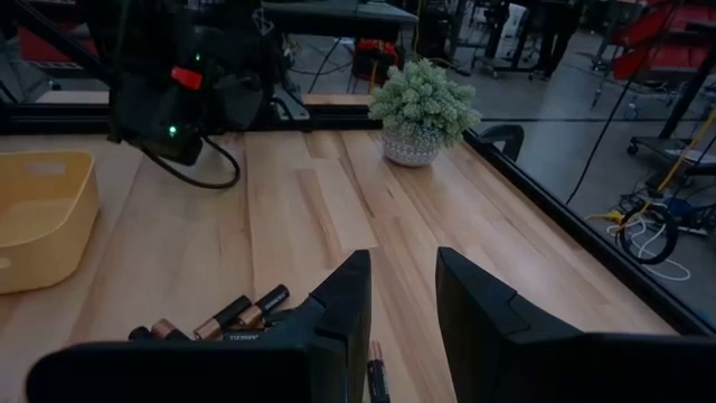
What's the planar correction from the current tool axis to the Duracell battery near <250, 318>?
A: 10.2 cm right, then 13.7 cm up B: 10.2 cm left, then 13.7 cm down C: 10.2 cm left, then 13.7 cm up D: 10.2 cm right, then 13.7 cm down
B
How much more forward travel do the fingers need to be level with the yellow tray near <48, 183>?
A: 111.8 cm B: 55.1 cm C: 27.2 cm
C
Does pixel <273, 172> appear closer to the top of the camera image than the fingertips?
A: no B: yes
B
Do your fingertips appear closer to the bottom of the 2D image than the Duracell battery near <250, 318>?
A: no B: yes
A
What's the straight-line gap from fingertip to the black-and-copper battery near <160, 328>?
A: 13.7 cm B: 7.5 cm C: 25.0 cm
C
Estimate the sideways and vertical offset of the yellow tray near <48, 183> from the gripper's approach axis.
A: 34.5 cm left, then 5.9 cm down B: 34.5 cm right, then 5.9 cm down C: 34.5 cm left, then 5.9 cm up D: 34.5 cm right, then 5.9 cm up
A
